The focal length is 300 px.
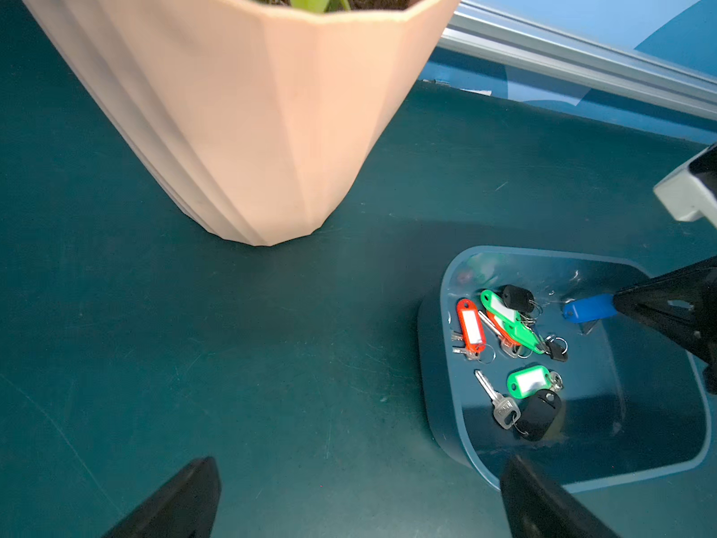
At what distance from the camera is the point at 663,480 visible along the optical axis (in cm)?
28.3

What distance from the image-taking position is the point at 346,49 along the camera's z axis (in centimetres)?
9.8

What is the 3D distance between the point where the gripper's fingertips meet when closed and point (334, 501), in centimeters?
15.4

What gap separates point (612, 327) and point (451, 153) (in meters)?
0.24

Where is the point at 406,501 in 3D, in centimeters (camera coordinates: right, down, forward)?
(3.6, 16.4, 21.9)

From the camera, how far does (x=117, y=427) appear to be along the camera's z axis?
19.0cm

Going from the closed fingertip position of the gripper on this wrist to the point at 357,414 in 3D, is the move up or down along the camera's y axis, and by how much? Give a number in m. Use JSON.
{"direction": "down", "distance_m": 0.051}

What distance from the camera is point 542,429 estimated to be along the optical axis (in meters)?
0.25

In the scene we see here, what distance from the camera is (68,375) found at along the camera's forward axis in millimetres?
193

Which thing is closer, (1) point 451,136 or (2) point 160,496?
(2) point 160,496

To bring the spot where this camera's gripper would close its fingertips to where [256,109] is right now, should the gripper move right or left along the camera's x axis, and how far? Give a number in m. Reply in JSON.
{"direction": "left", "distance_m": 0.037}

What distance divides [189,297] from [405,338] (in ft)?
0.57

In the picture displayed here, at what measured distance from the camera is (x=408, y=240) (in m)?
0.29

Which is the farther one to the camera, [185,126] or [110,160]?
[110,160]

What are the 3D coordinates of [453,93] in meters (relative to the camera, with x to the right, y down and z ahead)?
(0.118, -0.201, 0.378)

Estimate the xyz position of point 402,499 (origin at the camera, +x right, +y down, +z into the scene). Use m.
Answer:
(0.033, 0.162, 0.219)

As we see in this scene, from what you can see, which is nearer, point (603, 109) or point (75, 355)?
point (75, 355)

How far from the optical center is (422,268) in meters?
0.28

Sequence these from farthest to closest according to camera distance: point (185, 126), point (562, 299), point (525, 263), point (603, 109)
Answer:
point (603, 109)
point (562, 299)
point (525, 263)
point (185, 126)

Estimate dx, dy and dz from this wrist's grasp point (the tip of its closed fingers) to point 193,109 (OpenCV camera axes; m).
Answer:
(-0.059, -0.107, 0.016)

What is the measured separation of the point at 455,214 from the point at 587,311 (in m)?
0.16

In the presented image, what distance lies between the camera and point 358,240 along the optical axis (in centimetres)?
27.7

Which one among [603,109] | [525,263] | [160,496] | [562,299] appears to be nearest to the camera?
[160,496]

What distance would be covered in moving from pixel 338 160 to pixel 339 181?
0.02 metres

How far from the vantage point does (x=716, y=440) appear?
0.32 m

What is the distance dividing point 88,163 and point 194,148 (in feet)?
0.60

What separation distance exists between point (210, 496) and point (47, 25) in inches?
5.43
